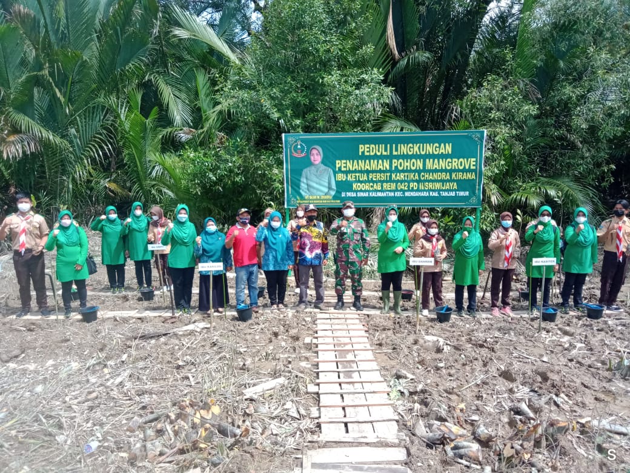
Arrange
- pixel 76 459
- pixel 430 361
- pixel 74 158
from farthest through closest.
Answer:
1. pixel 74 158
2. pixel 430 361
3. pixel 76 459

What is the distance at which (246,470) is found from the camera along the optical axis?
358 centimetres

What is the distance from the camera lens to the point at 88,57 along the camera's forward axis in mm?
12641

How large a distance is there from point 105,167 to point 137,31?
13.7 feet

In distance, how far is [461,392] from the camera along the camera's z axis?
4742mm

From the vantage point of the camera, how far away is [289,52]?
1073 cm

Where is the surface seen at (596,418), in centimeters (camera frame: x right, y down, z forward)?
(253, 163, 425)

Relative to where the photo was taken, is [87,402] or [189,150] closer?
[87,402]

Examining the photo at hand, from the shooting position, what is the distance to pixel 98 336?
6191 mm

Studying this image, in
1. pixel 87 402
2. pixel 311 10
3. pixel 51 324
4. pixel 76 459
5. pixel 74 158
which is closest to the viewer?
pixel 76 459

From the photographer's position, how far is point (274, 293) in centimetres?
756

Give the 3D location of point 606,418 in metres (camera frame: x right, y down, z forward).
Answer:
(2.62, 1.63, 4.25)

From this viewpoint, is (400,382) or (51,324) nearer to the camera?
(400,382)

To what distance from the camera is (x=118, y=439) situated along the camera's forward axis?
3.91 metres

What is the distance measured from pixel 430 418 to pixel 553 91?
10.1 m

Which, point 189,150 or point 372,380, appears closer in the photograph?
point 372,380

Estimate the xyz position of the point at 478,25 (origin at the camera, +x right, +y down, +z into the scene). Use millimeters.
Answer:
(4341, -5614, 12586)

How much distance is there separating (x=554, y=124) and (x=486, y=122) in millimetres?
2084

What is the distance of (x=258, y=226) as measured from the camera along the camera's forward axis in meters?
7.39

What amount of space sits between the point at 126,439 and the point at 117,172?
1118 cm

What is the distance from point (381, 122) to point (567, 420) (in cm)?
874

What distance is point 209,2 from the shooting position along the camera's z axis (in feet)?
59.0

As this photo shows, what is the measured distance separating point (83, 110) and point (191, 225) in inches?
285
